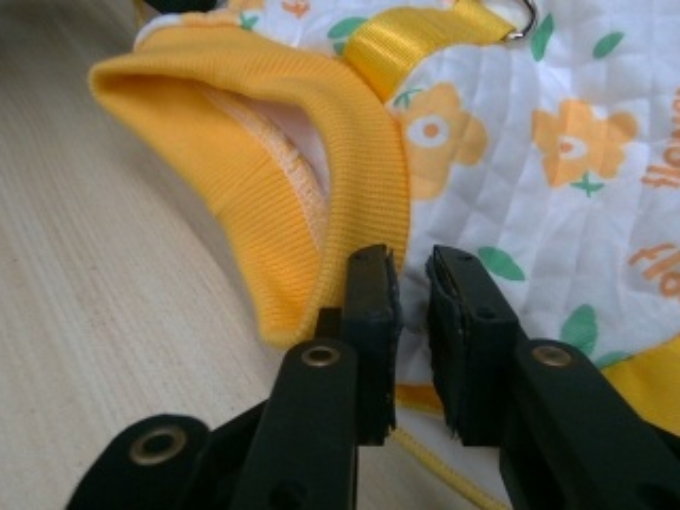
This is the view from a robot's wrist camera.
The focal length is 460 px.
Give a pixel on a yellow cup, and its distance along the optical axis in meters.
I'd need a view that shows the yellow cup, and this one doesn't.

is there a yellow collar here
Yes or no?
Yes

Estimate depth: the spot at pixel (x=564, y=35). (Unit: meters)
Roughly 0.130m.

